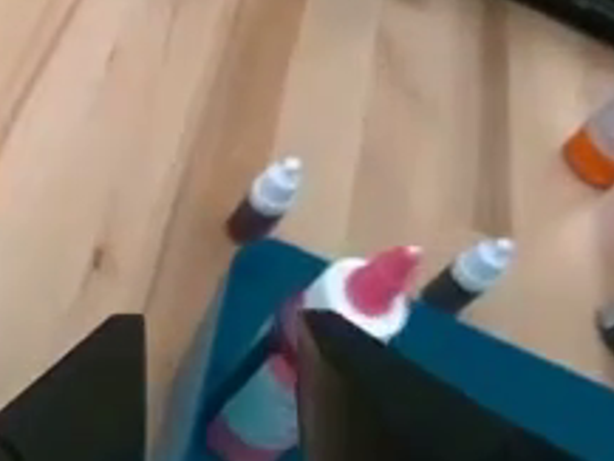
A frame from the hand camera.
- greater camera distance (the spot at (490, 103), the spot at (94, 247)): The spot at (490, 103).
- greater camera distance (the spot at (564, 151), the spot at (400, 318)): The spot at (564, 151).
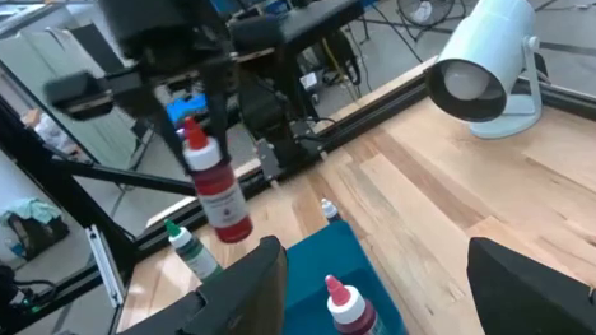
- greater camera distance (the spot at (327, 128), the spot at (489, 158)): The spot at (327, 128).
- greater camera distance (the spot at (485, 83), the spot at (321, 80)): The spot at (321, 80).
